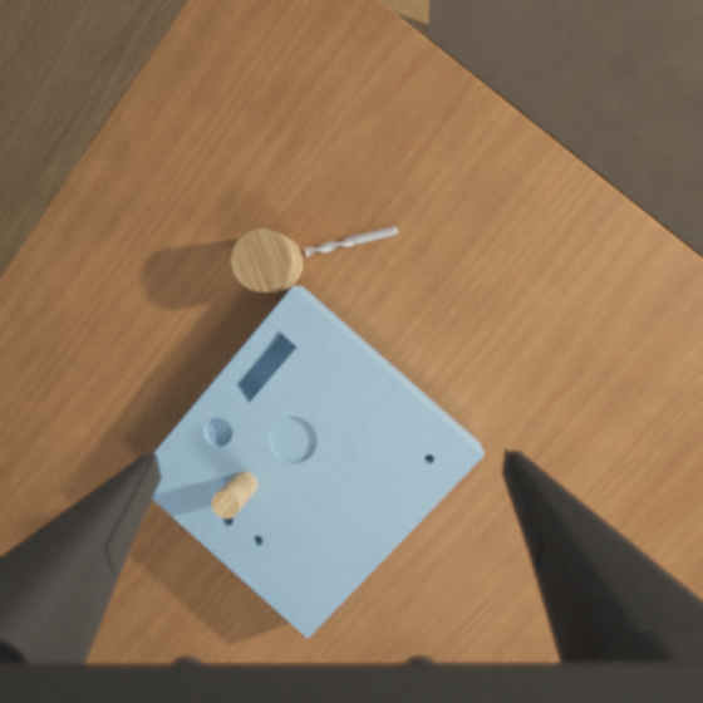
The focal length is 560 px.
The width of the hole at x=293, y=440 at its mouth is 35 millimetres.
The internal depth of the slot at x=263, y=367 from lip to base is 21 millimetres.
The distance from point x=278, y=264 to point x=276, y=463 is 142 millimetres.
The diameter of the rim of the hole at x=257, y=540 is 8 millimetres.
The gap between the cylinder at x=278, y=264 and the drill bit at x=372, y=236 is 4 millimetres.
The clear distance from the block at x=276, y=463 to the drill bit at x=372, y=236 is 23 millimetres.
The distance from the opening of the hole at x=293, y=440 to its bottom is 3 millimetres.
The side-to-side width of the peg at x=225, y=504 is 19 millimetres.
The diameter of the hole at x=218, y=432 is 22 millimetres.
